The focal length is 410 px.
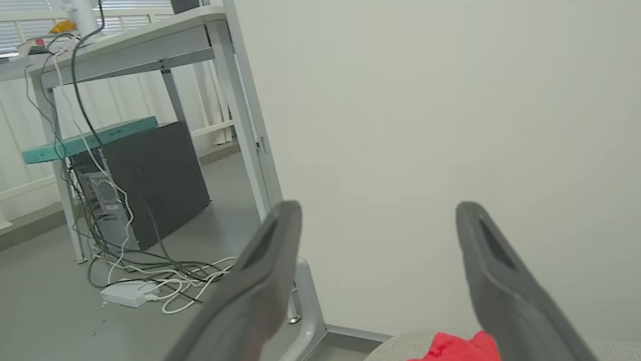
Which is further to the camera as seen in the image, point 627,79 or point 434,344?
point 627,79

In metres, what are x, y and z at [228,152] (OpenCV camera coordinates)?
(-0.711, -0.223, 3.432)

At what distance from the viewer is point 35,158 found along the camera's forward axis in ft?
5.064

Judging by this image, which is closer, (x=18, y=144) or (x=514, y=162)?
(x=514, y=162)

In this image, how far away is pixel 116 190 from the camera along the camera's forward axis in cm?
168.6

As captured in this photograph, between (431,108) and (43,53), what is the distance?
1.380 metres

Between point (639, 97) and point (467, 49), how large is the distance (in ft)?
0.747

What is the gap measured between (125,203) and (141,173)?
0.133 metres

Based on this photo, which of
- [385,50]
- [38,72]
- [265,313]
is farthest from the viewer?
[38,72]

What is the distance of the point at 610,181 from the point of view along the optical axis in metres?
0.487

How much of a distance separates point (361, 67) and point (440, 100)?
0.139 m

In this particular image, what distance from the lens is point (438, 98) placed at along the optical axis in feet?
1.932

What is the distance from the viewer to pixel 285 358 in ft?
2.783

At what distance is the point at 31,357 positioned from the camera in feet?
4.131

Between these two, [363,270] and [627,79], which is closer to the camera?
[627,79]

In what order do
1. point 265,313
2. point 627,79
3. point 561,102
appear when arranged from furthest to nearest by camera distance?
point 561,102 > point 627,79 > point 265,313

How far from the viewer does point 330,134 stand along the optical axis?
0.725 metres

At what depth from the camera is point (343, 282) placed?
32.96 inches

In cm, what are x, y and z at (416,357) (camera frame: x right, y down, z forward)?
(9.1, 16.8, 37.3)

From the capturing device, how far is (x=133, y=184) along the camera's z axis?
1742 millimetres

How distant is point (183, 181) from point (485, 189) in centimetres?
162.1

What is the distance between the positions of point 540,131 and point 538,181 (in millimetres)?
74

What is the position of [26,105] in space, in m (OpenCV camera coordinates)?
(-1.539, -0.396, 2.410)
